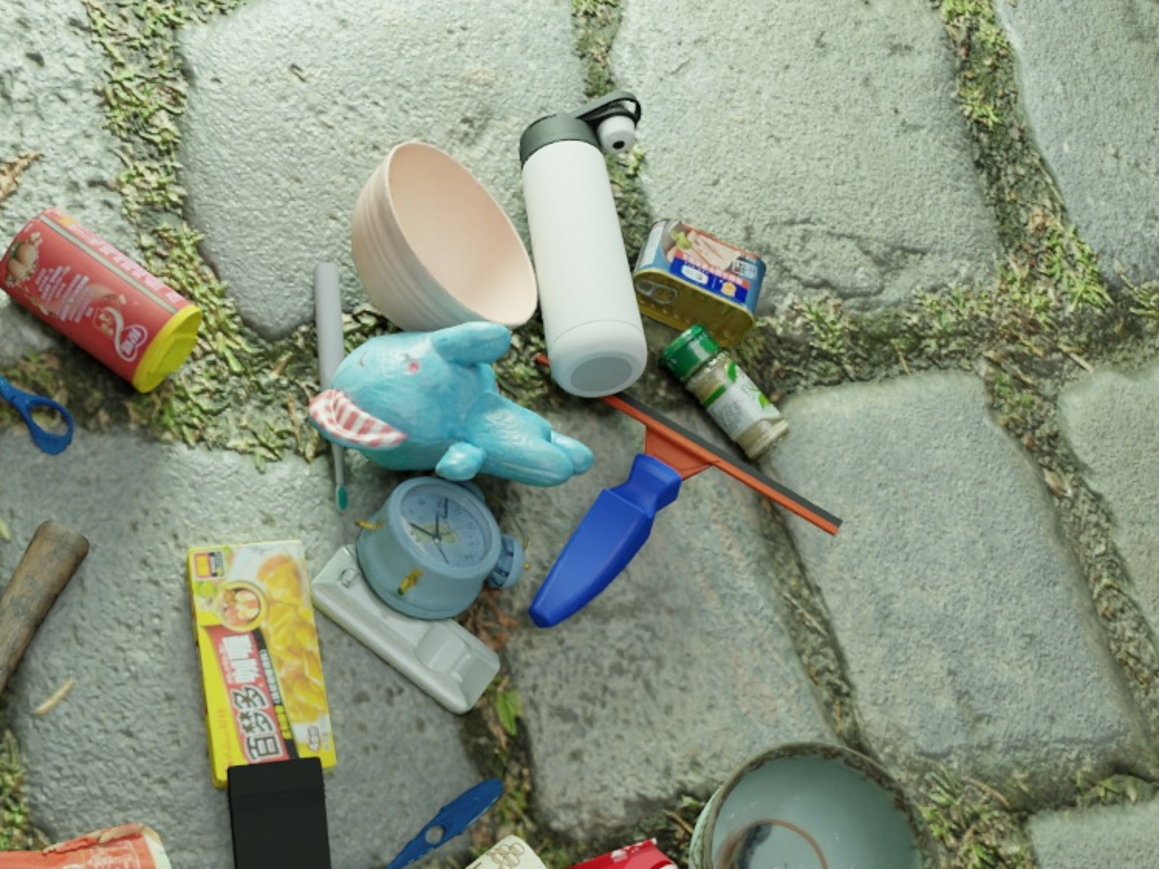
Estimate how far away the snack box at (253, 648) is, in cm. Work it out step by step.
Edge pixels: (246, 543), (273, 761)
Real size across the line of sight ≈ 13.9 cm
Apparent size = √((273 − 246)² + (761 − 543)²) = 220 px
Focal length ≈ 1420 px
Distance from the camera = focal length × real size ÷ apparent size = 1420 × 13.9 ÷ 220 = 89.7 cm
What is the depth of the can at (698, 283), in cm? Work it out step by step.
Edge pixels: (637, 258), (755, 307)
Real size across the line of sight ≈ 9.7 cm
Apparent size = √((755 − 637)² + (307 − 258)²) = 128 px
Distance from the camera = focal length × real size ÷ apparent size = 1420 × 9.7 ÷ 128 = 107.6 cm
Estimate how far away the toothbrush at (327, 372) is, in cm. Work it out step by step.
Edge pixels: (326, 262), (339, 509)
Real size across the line of sight ≈ 17.2 cm
Apparent size = √((339 − 326)² + (509 − 262)²) = 247 px
Distance from the camera = focal length × real size ÷ apparent size = 1420 × 17.2 ÷ 247 = 98.9 cm
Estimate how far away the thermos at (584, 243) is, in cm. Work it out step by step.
Edge pixels: (582, 106), (588, 397)
Real size across the line of sight ≈ 21.3 cm
Apparent size = √((588 − 582)² + (397 − 106)²) = 291 px
Distance from the camera = focal length × real size ÷ apparent size = 1420 × 21.3 ÷ 291 = 103.9 cm
